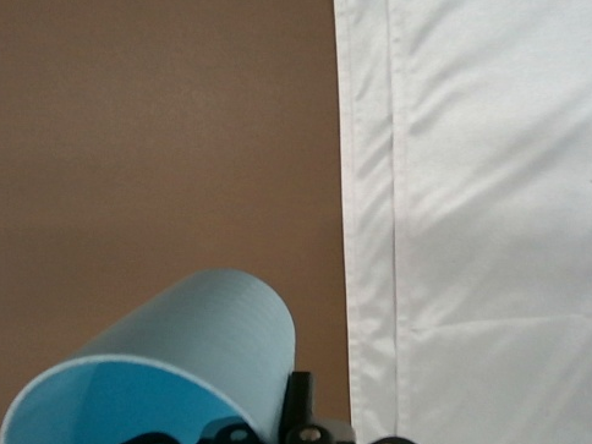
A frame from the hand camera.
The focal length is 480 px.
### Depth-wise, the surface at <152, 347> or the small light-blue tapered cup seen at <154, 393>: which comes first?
The surface at <152, 347>

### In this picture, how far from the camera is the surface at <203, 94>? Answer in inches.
15.6 inches

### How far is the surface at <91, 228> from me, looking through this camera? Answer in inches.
17.0 inches

